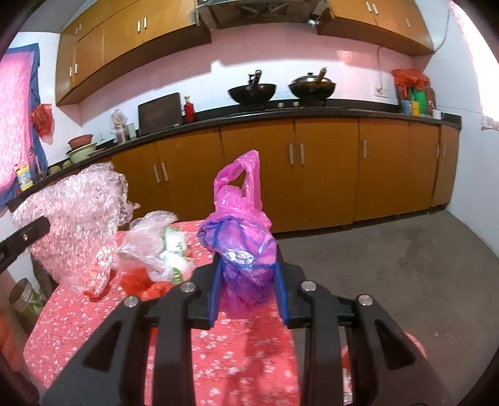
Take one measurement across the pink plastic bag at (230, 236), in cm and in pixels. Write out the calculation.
Actual span ≈ 4.3 cm
Edges: (201, 243), (269, 229)
Span in pixels = √((269 - 201)² + (243 - 229)²) = 69 px
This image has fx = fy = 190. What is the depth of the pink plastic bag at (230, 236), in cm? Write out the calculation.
Depth = focal length · actual span / span in pixels = 190 · 4.3 / 69 = 11.8 cm
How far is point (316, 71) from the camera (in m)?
1.194
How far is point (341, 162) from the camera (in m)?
0.958
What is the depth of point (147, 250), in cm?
27.3
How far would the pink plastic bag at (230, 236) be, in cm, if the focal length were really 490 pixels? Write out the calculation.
Depth = focal length · actual span / span in pixels = 490 · 4.3 / 69 = 30.5 cm
